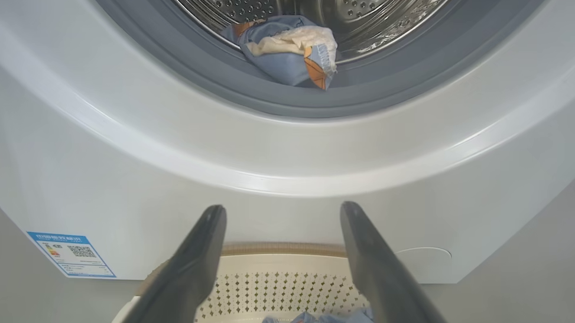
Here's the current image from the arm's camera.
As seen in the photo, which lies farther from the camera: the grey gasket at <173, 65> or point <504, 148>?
Point <504, 148>.
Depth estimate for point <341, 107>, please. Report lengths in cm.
23.3 centimetres.
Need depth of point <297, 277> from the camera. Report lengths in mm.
361 millimetres.
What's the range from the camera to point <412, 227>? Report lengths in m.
0.324 metres.
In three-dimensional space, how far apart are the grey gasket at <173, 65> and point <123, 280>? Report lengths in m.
0.328 metres.
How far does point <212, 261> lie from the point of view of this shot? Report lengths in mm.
89 millimetres.
